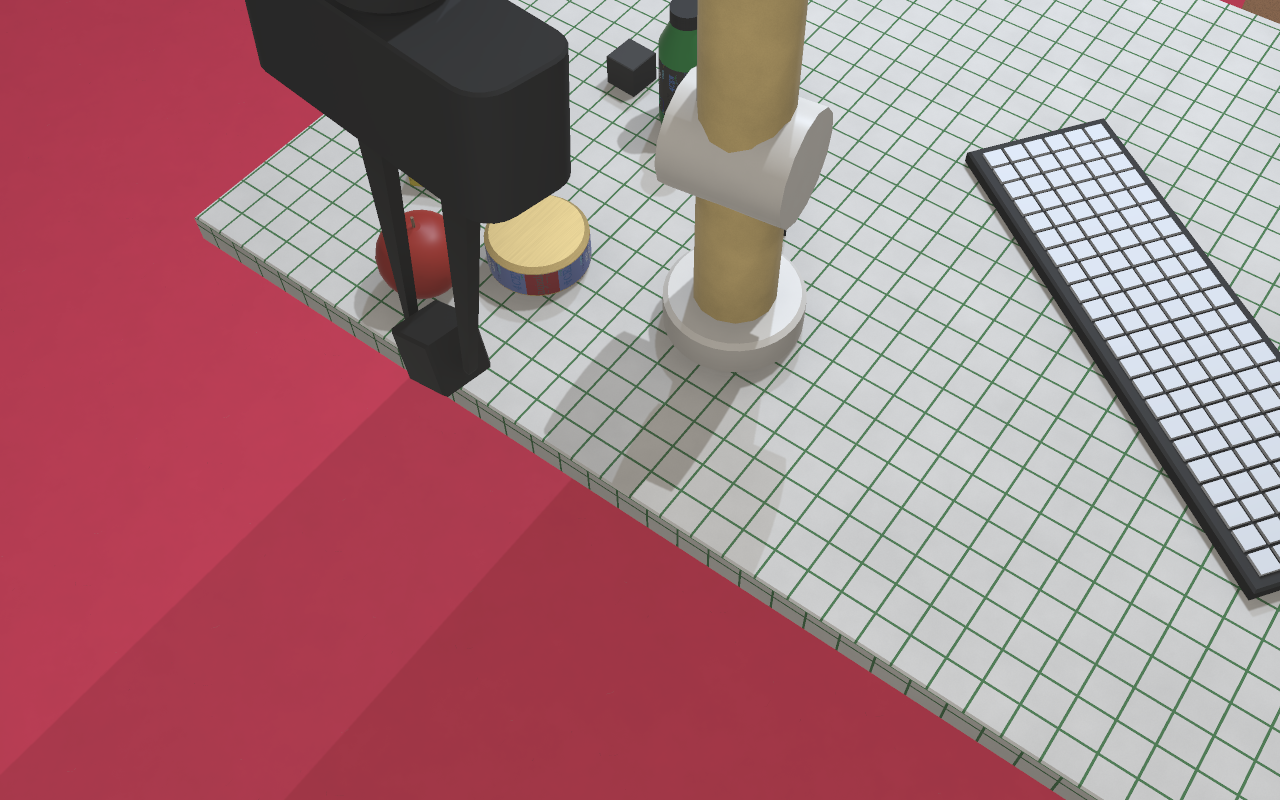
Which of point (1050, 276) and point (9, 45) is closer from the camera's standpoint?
point (1050, 276)

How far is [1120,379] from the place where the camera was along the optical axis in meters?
0.941

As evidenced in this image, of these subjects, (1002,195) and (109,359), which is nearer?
(1002,195)

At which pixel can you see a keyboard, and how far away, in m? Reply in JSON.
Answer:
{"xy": [1154, 329], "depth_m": 0.963}

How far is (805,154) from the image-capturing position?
81.2cm

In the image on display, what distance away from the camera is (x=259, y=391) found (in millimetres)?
2050

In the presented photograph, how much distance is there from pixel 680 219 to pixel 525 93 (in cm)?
67.4

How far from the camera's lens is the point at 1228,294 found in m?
0.980

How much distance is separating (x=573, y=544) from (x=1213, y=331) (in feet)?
3.597

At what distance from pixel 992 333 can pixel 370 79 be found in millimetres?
678

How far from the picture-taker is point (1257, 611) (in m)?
0.849

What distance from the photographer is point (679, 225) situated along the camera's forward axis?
3.459 ft

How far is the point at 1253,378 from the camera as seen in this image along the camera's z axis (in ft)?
3.069

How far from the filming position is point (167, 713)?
1747mm

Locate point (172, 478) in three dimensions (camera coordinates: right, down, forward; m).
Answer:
(-0.725, 0.122, 1.960)

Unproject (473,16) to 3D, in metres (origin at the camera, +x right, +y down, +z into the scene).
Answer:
(-0.054, -0.123, 0.406)

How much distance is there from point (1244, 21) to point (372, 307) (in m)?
0.847

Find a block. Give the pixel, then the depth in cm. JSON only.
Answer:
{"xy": [631, 67], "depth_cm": 111.8}
